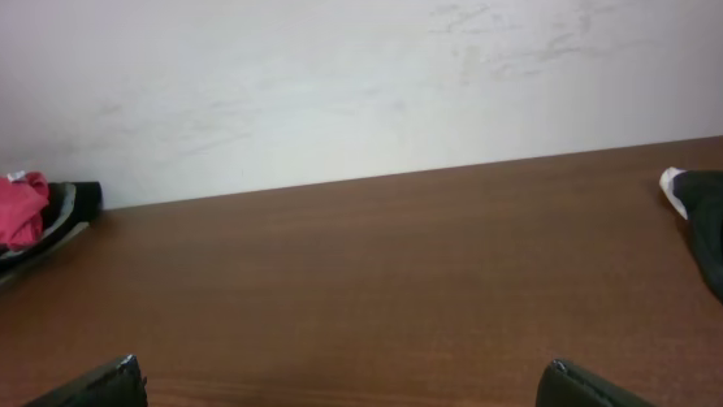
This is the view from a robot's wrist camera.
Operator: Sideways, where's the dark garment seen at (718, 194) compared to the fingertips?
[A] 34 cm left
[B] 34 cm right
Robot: [B] 34 cm right
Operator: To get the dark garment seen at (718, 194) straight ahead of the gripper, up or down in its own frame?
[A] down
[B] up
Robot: [A] down
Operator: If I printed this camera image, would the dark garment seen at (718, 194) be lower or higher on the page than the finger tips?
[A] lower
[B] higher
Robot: [B] higher
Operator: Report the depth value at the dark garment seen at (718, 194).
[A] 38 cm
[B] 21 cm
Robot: [A] 38 cm
